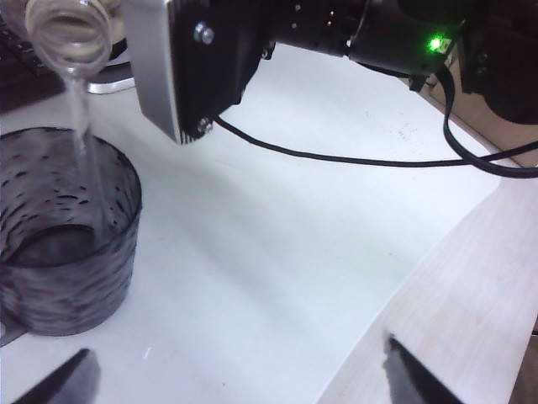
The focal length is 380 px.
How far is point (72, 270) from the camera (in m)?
0.165
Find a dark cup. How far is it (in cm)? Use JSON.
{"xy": [70, 229], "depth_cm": 26.1}
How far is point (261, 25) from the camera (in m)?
0.179
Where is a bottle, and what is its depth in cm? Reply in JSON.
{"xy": [71, 34], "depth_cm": 14.1}
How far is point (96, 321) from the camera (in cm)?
22.9
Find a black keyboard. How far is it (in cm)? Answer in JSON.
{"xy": [29, 82], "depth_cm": 29.5}
